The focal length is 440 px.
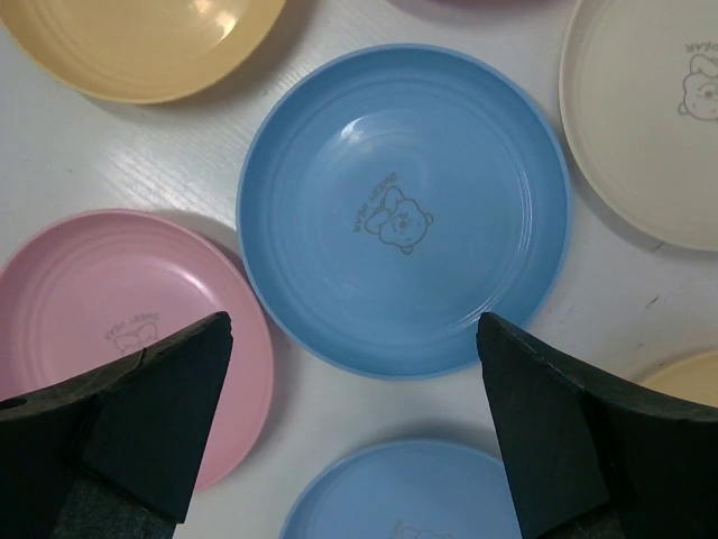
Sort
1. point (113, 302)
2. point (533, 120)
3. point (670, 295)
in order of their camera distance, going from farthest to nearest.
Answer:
point (113, 302), point (670, 295), point (533, 120)

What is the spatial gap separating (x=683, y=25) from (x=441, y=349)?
241mm

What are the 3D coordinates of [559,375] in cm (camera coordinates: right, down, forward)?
(3.9, 2.2, 9.0)

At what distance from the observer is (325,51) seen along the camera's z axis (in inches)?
10.85

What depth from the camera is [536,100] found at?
27.1 cm

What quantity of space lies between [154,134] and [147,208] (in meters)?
0.049

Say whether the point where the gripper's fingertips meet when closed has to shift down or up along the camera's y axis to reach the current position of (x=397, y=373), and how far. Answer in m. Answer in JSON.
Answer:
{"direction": "down", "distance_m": 0.048}

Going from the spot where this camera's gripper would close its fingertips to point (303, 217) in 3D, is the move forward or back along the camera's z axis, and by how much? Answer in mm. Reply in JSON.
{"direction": "forward", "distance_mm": 136}

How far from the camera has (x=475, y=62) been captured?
247 millimetres

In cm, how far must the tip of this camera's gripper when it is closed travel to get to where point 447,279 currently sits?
14.7

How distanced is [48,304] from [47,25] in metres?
0.184

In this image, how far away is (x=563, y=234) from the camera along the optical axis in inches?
10.12

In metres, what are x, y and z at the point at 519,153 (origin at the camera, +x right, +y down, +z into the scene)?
(0.092, -0.069, 0.266)

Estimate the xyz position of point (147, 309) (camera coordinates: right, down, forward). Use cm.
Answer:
(-15.2, 2.9, 30.3)

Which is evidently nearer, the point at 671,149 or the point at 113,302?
the point at 671,149

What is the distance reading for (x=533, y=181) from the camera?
0.266 metres

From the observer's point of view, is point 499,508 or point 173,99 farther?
point 499,508

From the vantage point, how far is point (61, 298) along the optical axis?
30.4 cm

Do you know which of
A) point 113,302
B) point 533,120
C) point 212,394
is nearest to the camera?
point 212,394

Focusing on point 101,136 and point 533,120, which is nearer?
point 533,120

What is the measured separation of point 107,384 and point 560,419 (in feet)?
0.292

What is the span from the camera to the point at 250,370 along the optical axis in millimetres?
294

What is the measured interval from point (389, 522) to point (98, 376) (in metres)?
0.279

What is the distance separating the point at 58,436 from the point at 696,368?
1.062 ft

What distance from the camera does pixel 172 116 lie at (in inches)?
11.31

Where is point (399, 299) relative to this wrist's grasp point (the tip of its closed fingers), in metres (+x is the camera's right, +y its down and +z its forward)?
(0.026, 0.002, 0.139)

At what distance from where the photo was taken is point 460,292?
0.284 meters
